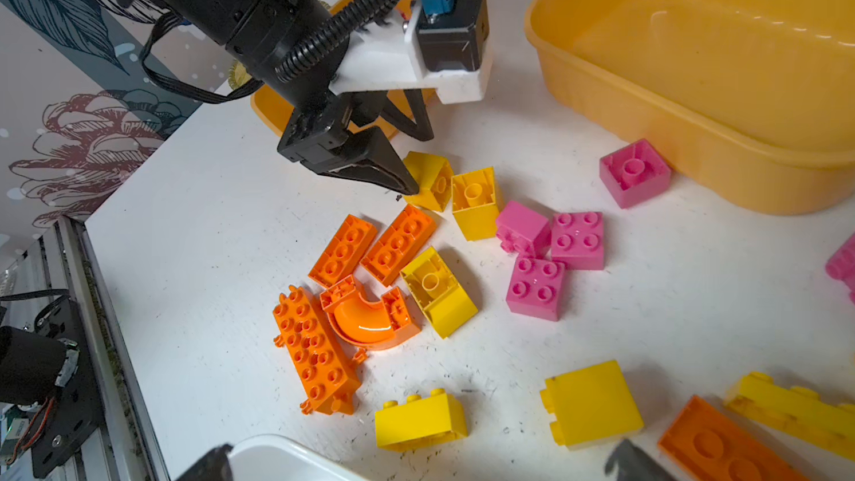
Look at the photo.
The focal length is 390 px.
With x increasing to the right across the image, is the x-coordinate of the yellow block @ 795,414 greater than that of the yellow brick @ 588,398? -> yes
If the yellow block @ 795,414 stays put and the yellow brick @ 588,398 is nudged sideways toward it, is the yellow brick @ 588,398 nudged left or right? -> right
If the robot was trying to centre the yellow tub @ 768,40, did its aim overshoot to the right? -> no
